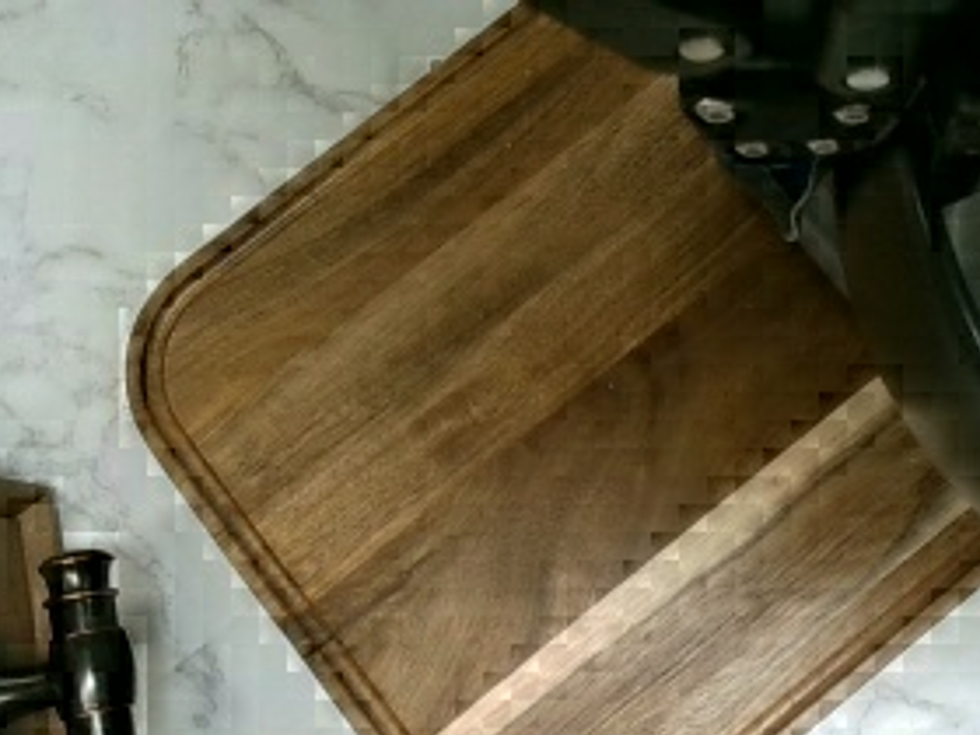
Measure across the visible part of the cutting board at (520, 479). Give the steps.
True size ≈ 26.4 cm
Opposite edges: (298, 650), (806, 259)
Size in pixels = sqrt((806 - 298)^2 + (650 - 259)^2) = 641 px
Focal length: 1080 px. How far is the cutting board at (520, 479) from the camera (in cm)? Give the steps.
Depth = focal length * true size / size in pixels = 1080 * 26.4 / 641 = 44.5 cm
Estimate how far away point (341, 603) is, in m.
0.438
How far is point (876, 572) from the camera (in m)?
0.435
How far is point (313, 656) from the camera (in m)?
0.436
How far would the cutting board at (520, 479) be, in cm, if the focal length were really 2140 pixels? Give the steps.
Depth = focal length * true size / size in pixels = 2140 * 26.4 / 641 = 88.1 cm
